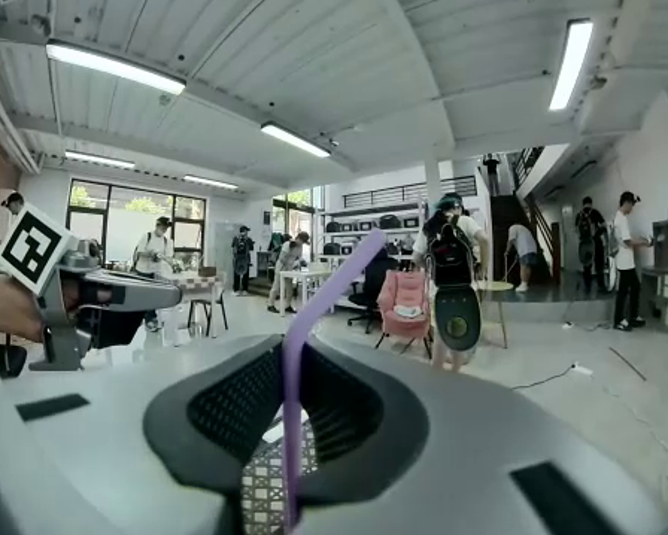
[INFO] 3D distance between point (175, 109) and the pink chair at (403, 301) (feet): 12.0
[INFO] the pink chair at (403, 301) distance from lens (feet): 9.0
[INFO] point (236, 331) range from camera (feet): 9.4
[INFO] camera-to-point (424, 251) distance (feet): 5.8
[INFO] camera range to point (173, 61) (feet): 4.0
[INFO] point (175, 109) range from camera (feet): 6.2
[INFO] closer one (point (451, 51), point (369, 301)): point (451, 51)
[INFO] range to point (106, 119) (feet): 5.5
